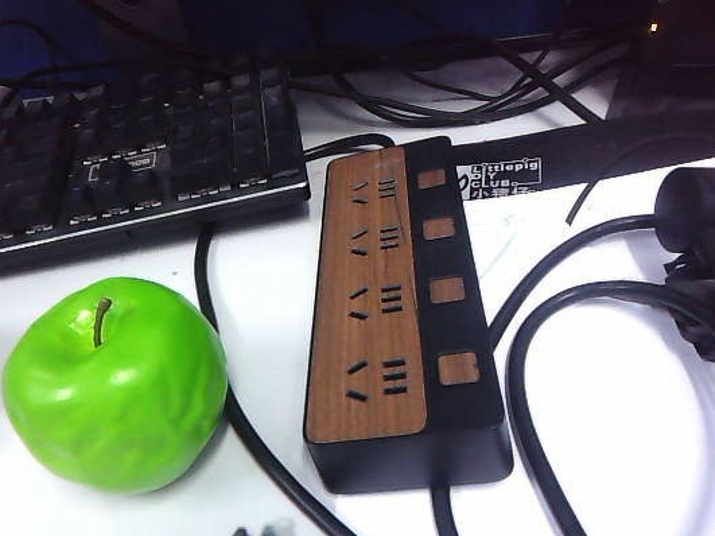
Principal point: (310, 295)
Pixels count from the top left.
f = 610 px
Question: Identify the green apple and give its position relative to the camera as x, y, z in cm, using the axes x right, y up, z backward.
Answer: [-6.5, -2.8, -20.6]

